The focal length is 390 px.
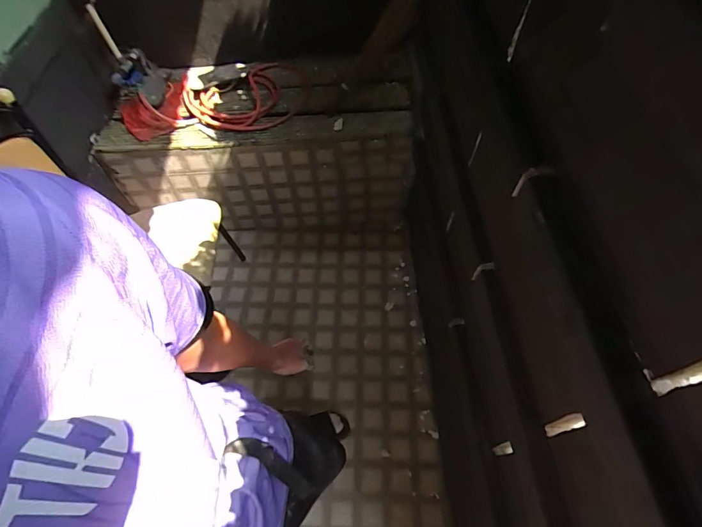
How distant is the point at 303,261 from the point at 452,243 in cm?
98.1

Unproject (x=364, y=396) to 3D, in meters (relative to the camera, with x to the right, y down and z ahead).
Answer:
(0.052, 0.525, 1.536)

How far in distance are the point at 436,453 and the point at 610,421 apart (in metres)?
0.904

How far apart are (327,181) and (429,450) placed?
113.5 cm

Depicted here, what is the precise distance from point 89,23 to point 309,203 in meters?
0.986

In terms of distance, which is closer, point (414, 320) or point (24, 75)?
point (24, 75)

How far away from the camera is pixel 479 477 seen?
1.330 metres

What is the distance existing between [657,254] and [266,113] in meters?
1.372

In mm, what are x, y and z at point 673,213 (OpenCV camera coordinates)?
(489, -76, 591)

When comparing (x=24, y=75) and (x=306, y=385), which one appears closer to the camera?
(x=24, y=75)

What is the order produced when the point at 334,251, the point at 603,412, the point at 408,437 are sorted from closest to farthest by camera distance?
the point at 603,412
the point at 408,437
the point at 334,251

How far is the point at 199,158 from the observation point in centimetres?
149.7

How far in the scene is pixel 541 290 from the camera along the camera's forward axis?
705 millimetres

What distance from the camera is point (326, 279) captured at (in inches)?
69.87

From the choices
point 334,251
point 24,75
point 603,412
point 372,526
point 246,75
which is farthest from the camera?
point 334,251

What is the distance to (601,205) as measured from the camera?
617 millimetres

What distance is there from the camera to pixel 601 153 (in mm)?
577

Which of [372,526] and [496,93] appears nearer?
[372,526]

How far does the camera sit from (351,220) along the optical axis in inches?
73.91

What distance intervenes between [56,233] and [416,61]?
166.6 centimetres

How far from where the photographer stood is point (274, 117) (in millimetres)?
1554

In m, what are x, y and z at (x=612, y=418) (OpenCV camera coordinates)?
(0.427, 0.254, 0.639)

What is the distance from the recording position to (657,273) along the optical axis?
621 mm
